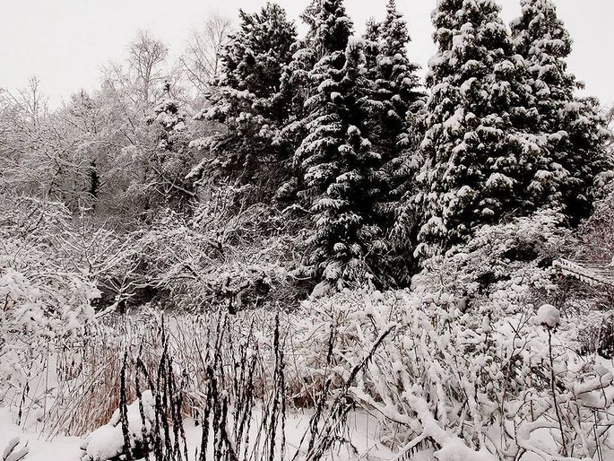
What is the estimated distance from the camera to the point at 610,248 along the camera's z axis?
8.43m

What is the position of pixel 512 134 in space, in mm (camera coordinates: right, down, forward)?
(5757, -2701, 11119)

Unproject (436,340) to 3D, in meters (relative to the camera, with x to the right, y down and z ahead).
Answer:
(0.92, 0.78, 2.84)

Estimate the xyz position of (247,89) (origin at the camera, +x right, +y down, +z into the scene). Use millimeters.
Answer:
(-2090, -5038, 14505)

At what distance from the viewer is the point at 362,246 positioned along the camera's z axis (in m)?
12.0

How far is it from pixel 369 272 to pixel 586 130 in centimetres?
927

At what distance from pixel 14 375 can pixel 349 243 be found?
9.11m

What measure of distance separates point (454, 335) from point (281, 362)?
1.58m

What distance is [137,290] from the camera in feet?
47.0

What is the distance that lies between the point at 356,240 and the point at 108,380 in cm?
908

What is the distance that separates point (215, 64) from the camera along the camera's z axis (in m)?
20.3

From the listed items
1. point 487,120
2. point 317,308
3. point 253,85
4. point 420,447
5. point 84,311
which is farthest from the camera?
point 253,85

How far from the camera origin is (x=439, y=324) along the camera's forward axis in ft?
11.0

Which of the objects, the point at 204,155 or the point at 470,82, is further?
the point at 204,155

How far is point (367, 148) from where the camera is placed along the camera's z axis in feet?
40.7

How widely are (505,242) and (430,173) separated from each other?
10.1ft

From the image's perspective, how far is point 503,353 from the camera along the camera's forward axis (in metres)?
2.67

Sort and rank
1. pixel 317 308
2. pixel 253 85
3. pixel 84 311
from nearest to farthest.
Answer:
1. pixel 317 308
2. pixel 84 311
3. pixel 253 85

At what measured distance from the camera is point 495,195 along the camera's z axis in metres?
10.8

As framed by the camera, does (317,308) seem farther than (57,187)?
No

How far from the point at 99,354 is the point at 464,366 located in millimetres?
3426

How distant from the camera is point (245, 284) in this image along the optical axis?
11.4 metres

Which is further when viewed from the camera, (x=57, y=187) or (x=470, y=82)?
(x=57, y=187)
